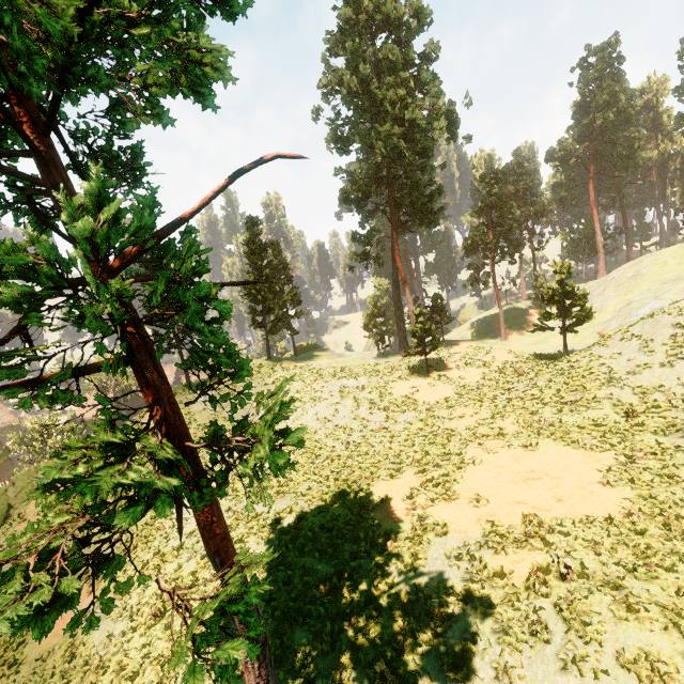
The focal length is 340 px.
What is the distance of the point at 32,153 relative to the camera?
4852mm

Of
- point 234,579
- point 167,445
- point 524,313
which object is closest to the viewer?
point 234,579

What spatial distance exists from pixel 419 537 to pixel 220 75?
14069mm

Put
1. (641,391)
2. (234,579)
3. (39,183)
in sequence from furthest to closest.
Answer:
(641,391) > (39,183) > (234,579)

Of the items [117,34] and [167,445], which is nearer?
[167,445]

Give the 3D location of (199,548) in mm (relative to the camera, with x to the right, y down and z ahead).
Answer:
(-6649, 9637, 15938)

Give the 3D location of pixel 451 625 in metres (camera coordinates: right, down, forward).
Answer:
(2.95, 7.64, 9.20)

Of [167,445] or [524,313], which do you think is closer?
[167,445]

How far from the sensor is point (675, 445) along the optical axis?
1305 cm

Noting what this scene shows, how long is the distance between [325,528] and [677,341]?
19.4 meters

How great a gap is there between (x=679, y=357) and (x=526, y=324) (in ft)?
129

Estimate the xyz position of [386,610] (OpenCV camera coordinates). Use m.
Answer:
(1.35, 8.20, 10.44)

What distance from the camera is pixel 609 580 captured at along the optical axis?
8.58 metres

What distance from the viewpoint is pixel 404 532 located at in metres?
13.0

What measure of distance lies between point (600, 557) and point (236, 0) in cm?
1399

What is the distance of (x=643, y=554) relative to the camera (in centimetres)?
920

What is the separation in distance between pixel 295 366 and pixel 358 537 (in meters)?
26.6

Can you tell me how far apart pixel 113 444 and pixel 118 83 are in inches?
182

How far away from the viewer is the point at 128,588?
10.7 ft

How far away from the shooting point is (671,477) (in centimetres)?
1177

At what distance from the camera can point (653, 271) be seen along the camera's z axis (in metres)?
43.6

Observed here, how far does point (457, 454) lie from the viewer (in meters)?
17.0

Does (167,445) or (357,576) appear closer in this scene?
(167,445)
